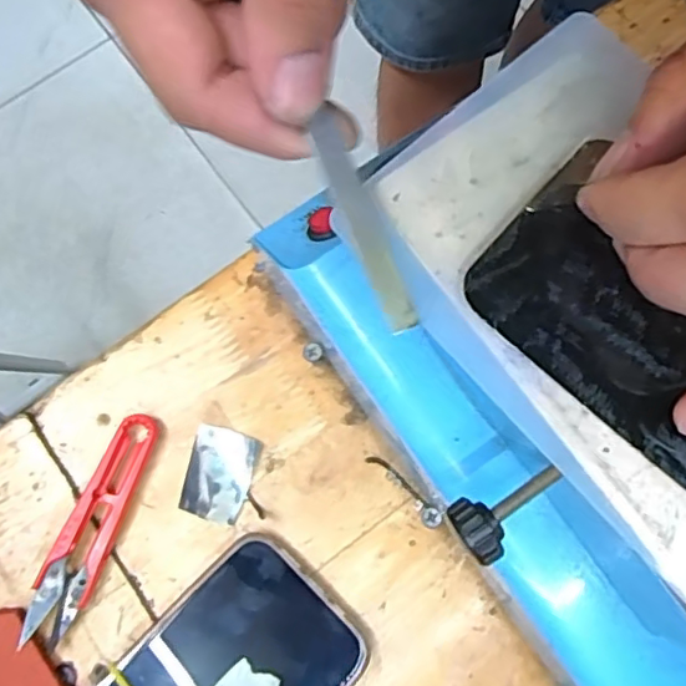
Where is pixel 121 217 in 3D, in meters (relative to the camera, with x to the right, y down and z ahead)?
(-0.352, -0.200, 1.102)

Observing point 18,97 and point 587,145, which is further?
point 18,97

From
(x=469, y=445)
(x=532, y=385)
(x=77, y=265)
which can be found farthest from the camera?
(x=77, y=265)

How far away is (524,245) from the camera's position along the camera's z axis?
0.192m

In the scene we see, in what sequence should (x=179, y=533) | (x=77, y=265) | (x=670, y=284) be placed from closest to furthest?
1. (x=670, y=284)
2. (x=179, y=533)
3. (x=77, y=265)

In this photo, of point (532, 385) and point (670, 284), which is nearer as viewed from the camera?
point (670, 284)

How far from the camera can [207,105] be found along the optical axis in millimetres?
176

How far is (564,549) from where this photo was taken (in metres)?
0.228

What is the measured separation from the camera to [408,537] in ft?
1.005

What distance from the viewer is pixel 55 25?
1202 mm

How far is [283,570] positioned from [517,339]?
0.161 meters

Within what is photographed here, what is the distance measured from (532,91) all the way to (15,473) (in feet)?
0.881

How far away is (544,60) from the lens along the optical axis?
0.684ft

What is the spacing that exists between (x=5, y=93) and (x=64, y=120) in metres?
0.108

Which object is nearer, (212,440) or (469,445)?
(469,445)

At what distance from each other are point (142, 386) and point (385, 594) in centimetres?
14.4

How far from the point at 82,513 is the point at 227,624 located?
0.079 m

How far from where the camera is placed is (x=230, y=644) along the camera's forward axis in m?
0.283

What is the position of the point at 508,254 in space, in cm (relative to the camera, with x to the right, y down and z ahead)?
(4.6, -2.4, 19.1)

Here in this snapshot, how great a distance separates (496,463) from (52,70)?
47.39 inches

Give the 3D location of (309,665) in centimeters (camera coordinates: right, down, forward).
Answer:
(-1.4, 13.0, 28.2)

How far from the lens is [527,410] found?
185 millimetres

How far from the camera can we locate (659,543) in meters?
0.174
